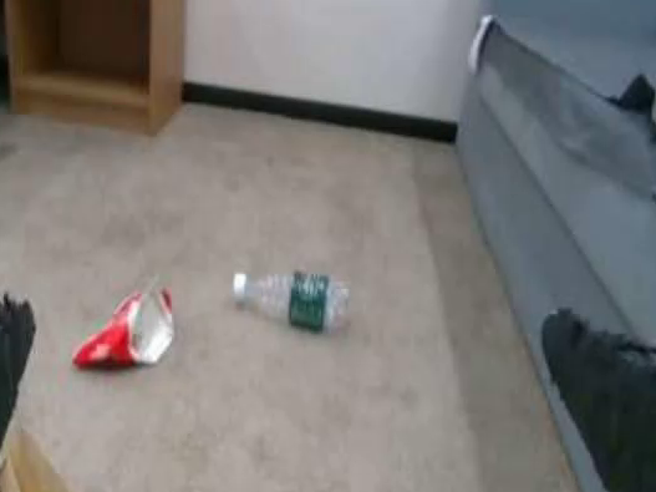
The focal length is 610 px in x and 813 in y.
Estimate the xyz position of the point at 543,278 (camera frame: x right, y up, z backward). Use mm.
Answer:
(308, -38, -942)

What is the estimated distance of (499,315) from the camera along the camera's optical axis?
1061mm

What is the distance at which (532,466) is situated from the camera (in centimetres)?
76.9

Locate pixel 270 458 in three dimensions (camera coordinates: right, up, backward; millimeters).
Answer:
(-67, -186, -692)

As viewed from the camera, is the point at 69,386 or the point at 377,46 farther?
the point at 377,46

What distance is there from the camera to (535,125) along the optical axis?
40.94 inches

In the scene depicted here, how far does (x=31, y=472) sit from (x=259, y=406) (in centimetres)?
30.0

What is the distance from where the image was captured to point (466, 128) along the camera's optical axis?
1669 mm

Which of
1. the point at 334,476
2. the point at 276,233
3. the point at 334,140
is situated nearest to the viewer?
the point at 334,476

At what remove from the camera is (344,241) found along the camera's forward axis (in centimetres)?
120.6

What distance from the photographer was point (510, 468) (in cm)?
75.8

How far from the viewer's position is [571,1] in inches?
61.07

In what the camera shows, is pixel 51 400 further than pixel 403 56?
No

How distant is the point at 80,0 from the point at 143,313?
1.16 m

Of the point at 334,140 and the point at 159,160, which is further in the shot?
the point at 334,140

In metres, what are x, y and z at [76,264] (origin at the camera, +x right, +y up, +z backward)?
(-0.418, -0.021, -0.965)

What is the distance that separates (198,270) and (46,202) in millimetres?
364

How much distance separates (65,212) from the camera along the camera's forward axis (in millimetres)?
1119

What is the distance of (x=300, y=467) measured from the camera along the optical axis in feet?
2.27

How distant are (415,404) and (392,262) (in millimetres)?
366

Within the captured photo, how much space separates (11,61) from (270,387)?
3.700 feet

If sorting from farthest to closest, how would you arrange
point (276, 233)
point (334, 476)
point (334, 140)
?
point (334, 140) → point (276, 233) → point (334, 476)

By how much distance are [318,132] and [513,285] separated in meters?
0.81
